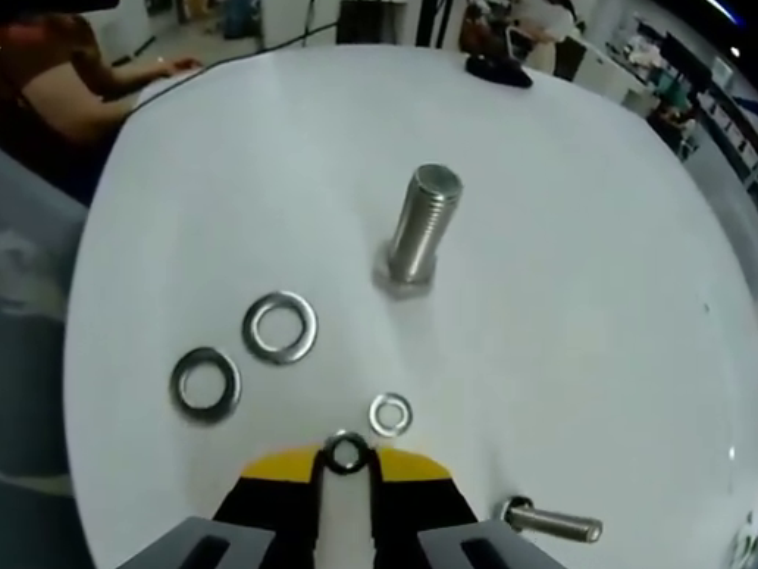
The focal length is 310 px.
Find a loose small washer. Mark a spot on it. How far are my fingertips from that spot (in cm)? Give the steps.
Where the fingertips would meet: pixel (342, 456), depth ≈ 12.5 cm
Loose small washer: pixel (392, 415), depth ≈ 13.1 cm
Forward = object depth - fingertip depth = 13.1 - 12.5 = 0.6 cm
Right of the fingertips ≈ 2.2 cm
Down from the fingertips ≈ -1.7 cm
Straight-line distance = √(forward² + right² + down²) = √(0.6² + 2.2² + (-1.7)²) = 2.8 cm
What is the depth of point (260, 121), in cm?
21.9
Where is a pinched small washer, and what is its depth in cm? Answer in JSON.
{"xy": [348, 453], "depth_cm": 12.4}
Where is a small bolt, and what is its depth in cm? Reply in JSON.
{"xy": [554, 519], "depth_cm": 7.7}
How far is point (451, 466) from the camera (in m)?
0.121
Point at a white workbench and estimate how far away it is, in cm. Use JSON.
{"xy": [558, 249], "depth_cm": 17.1}
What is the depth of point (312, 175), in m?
0.189
